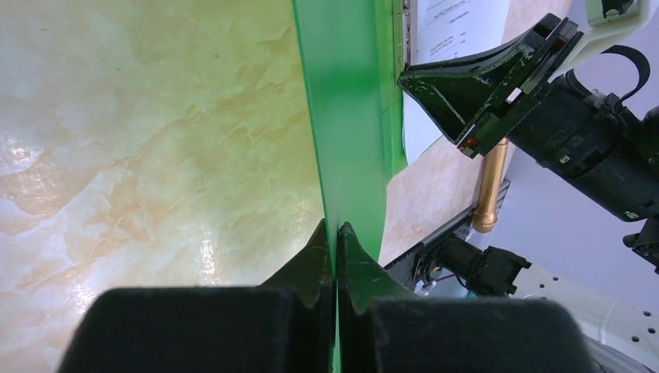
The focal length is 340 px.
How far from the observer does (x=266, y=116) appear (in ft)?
0.76

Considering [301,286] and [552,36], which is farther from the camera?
[552,36]

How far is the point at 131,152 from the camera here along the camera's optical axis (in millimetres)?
180

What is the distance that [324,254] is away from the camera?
0.10m

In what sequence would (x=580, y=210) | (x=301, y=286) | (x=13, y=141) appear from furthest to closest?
1. (x=580, y=210)
2. (x=13, y=141)
3. (x=301, y=286)

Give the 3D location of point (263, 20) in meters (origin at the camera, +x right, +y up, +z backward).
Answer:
(-0.043, 0.100, -0.201)

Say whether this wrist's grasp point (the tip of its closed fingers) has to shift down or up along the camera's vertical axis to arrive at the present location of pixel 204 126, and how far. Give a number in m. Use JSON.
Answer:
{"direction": "up", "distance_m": 0.056}

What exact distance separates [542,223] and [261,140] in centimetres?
78.5

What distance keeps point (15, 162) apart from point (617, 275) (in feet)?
3.14

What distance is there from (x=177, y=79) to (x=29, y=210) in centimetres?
9.5

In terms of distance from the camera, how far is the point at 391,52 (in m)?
0.29

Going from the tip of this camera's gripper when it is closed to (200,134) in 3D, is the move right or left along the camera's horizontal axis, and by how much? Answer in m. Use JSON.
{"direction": "left", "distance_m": 0.082}

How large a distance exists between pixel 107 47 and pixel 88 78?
1.7cm

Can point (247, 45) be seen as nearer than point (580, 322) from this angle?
Yes

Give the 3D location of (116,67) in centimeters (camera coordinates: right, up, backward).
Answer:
(-10.4, 5.7, -15.9)

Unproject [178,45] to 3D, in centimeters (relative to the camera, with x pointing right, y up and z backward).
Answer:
(-8.2, 7.4, -17.4)

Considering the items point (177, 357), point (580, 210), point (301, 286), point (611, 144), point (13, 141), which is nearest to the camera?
point (177, 357)

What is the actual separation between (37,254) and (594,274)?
0.94 metres

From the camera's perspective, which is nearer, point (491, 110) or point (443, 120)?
point (491, 110)

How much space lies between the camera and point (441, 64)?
283mm

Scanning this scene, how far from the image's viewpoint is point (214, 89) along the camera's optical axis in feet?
0.65

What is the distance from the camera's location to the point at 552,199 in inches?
29.88

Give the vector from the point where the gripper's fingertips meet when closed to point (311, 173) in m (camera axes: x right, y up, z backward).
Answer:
(-0.021, 0.030, -0.143)

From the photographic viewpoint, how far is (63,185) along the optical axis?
0.16 metres

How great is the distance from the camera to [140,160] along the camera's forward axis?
0.18 metres

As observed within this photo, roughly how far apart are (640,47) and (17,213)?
840 millimetres

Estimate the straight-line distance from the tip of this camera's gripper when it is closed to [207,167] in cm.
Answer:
11.1
